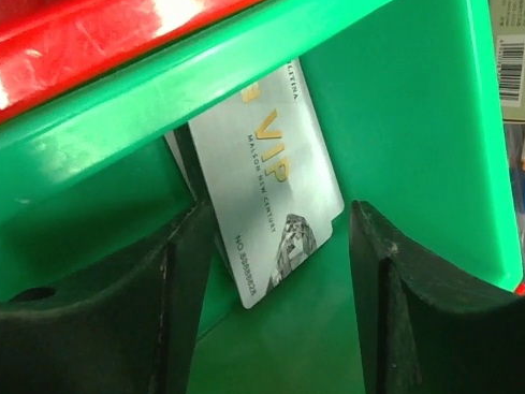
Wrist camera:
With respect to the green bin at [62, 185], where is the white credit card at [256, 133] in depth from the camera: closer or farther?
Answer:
Farther
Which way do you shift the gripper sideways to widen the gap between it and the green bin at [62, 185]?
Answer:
Right
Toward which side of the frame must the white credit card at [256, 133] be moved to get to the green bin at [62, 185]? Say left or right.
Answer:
Left
